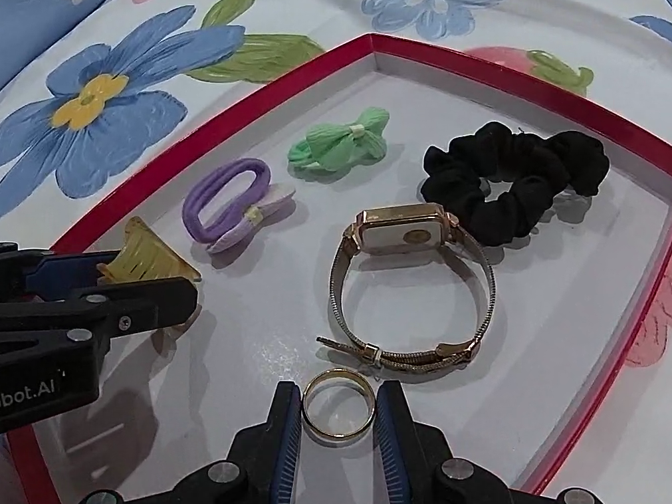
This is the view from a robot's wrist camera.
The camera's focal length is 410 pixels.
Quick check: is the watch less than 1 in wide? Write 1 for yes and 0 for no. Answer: 0
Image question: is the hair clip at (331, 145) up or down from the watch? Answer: up
